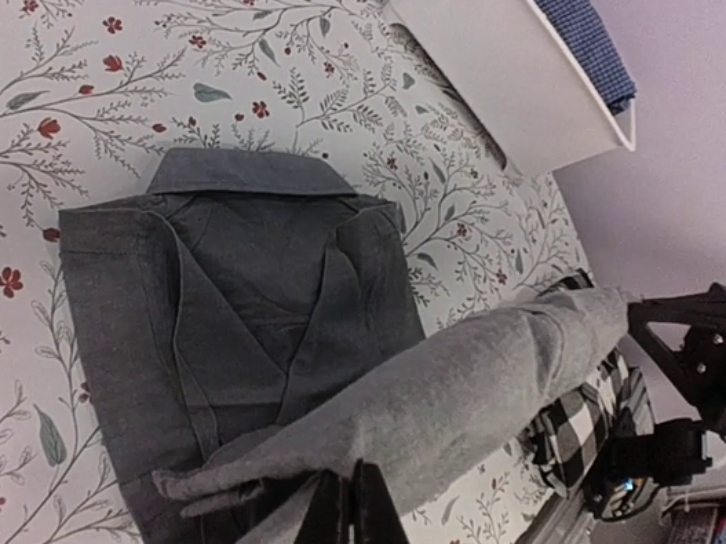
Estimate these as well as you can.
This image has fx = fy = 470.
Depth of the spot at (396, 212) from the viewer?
42.1 cm
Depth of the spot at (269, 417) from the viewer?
28.0 cm
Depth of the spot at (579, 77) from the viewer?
43.2 cm
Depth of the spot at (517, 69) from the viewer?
47.1 cm
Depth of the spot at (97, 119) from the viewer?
27.2 cm
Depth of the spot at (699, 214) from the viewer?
59.5 cm
